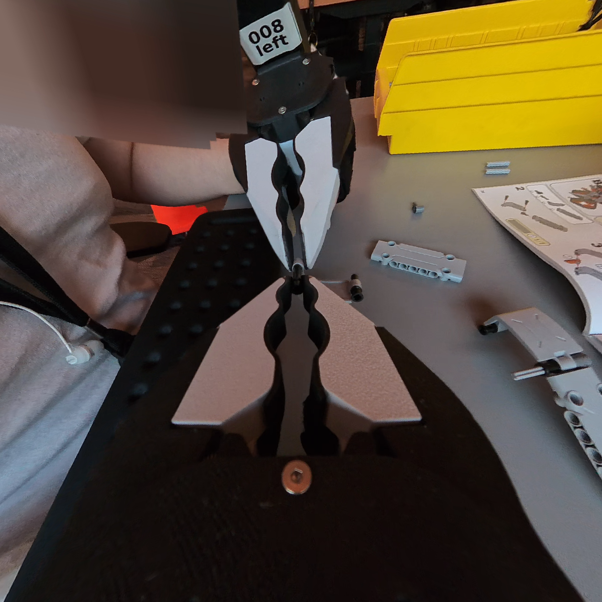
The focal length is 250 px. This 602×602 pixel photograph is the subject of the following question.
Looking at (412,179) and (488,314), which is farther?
(412,179)

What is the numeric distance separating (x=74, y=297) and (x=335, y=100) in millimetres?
237

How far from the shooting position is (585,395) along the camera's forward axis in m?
0.125

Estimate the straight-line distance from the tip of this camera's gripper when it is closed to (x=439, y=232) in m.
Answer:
0.167

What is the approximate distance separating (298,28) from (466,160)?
0.247m

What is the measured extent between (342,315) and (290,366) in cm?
8.8

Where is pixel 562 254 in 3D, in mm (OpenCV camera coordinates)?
(196, -35, 189)

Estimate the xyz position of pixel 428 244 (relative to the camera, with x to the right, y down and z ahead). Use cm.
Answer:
(11.7, -5.2, 23.1)

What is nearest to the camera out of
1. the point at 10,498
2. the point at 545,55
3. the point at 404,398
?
the point at 404,398

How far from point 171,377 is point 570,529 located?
0.183m

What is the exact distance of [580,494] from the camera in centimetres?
12.0

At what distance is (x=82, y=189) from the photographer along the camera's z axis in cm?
20.3

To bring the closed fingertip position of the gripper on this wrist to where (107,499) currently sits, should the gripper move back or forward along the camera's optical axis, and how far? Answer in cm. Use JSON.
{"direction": "back", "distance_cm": 10.3}

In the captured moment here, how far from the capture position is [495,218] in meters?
0.239

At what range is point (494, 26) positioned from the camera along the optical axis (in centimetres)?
35.8

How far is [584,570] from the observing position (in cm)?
10.6

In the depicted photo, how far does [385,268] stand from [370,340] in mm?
146

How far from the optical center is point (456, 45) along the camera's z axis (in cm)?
37.7

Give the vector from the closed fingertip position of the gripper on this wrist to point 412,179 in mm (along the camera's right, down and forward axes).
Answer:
(134, -131, 146)

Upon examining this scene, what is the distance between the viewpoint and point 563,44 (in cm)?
23.0

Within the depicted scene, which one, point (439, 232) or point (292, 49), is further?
point (439, 232)

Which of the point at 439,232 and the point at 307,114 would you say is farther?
the point at 439,232

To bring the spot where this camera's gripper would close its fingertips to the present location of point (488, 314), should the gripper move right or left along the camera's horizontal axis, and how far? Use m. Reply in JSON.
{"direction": "right", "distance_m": 0.137}

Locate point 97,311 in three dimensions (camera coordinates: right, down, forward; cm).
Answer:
(-16.1, 0.9, 20.0)

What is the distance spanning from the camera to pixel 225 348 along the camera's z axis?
8.6 centimetres

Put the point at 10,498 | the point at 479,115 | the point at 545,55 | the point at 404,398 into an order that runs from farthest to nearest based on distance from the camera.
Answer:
the point at 479,115 > the point at 545,55 > the point at 10,498 > the point at 404,398

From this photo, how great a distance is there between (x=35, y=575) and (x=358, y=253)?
0.266 m
